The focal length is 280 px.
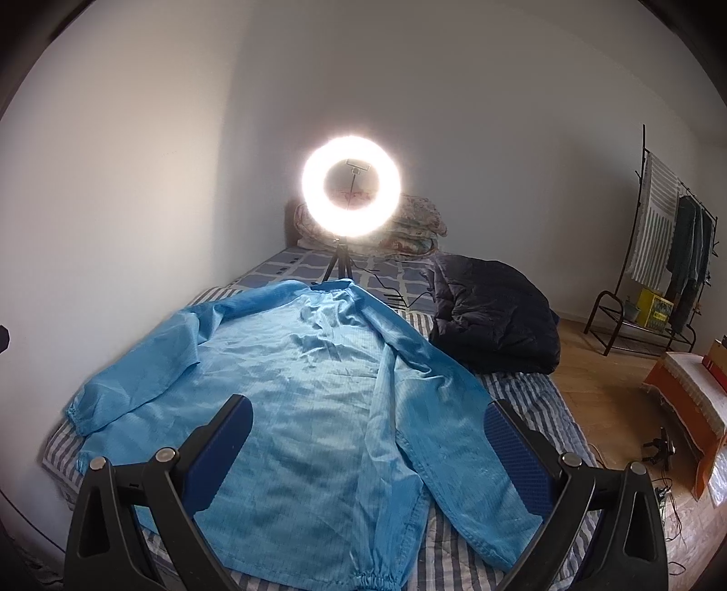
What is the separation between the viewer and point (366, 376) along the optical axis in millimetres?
523

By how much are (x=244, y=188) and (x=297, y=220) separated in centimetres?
41.9

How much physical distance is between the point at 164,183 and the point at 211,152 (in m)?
0.204

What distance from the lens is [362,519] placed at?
23.7 cm

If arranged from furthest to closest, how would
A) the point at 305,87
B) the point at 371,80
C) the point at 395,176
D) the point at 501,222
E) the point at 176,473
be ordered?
1. the point at 501,222
2. the point at 371,80
3. the point at 305,87
4. the point at 395,176
5. the point at 176,473

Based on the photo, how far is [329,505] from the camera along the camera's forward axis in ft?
0.934

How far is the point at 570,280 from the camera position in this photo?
1.653 m

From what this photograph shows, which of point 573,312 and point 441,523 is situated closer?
point 441,523

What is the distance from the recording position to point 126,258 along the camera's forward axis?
1.431ft

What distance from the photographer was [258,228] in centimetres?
103.7

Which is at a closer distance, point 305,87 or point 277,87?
point 277,87

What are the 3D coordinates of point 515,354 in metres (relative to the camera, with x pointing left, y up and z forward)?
(-0.292, -0.079, 0.473)

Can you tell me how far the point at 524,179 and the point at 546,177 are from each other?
7.09 inches

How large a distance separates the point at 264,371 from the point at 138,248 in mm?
415

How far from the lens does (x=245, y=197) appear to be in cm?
88.0

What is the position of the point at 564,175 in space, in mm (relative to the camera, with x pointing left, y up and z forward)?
(-1352, 924, 1340)

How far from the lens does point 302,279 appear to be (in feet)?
3.145

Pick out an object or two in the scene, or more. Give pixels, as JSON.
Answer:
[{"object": "clothes rack", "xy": [659, 255]}]
